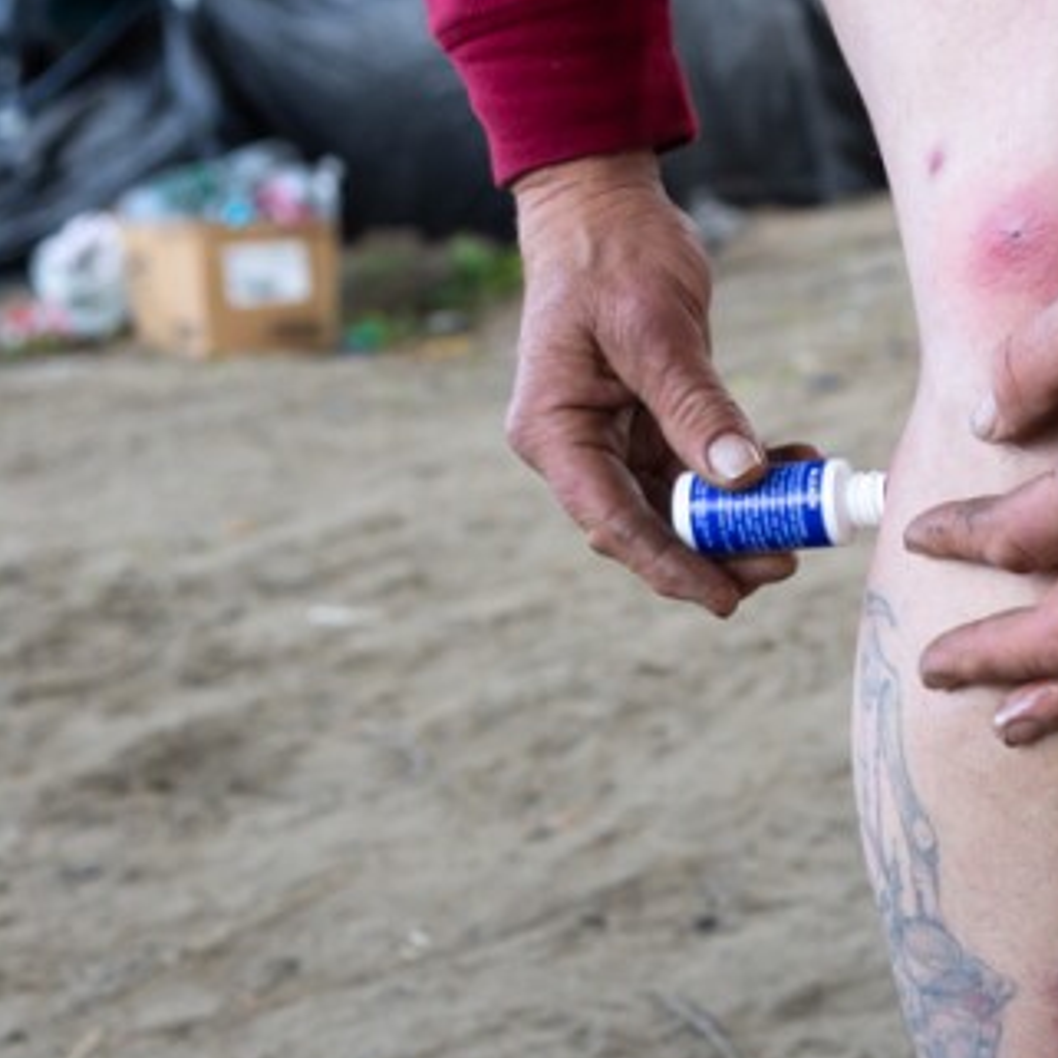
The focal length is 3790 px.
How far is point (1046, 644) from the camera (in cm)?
123.6
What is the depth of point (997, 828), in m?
1.299
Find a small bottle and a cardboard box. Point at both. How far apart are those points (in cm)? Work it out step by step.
Small bottle: at (779, 509), depth ~ 138.2 cm
Cardboard box: at (232, 288), depth ~ 476.4 cm
Offset in the image plane ~ 98.8 cm
Depth offset = 476.4 - 138.2 = 338.2 cm
Total distance = sqrt(offset in the image plane**2 + depth offset**2) = sqrt(98.8**2 + 338.2**2) = 352.3 cm
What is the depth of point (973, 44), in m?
1.279
